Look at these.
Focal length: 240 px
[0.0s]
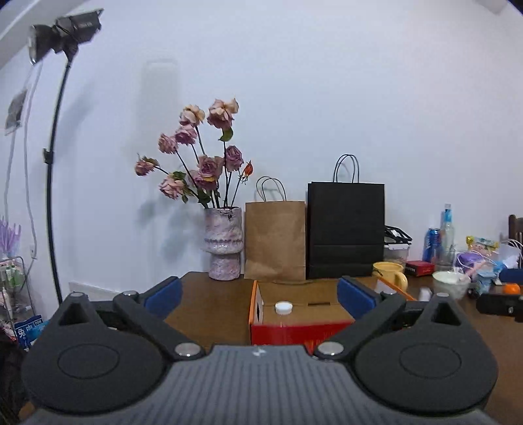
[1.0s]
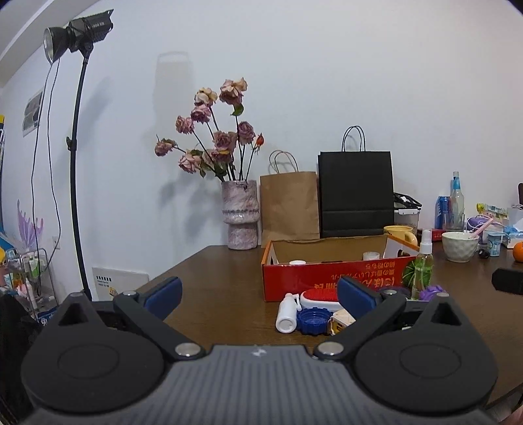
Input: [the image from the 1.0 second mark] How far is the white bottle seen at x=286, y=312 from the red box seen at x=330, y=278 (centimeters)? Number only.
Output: 11.9
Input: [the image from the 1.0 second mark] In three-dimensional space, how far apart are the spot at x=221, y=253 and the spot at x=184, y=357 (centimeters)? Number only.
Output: 77.0
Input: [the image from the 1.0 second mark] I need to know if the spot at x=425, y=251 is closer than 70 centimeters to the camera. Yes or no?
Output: yes
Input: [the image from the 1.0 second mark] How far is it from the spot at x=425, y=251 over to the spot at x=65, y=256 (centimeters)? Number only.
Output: 174.8
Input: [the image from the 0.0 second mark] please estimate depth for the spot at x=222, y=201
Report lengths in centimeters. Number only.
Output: 86.2
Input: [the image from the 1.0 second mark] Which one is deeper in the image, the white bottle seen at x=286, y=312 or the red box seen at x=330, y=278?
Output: red box
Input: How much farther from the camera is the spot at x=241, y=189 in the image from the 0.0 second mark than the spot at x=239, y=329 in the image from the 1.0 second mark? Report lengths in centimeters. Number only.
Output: 54.3
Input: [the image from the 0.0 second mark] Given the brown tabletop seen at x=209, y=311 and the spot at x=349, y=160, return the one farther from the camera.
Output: spot at x=349, y=160
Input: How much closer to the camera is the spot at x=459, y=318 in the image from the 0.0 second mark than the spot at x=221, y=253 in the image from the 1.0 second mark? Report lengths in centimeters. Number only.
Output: 75.2
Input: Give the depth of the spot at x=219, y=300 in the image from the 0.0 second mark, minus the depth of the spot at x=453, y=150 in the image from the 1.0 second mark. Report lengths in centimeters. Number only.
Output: -14.3
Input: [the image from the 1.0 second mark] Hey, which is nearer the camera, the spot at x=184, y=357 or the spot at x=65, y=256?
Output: spot at x=184, y=357
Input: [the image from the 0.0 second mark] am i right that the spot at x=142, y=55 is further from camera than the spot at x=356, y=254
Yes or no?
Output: yes
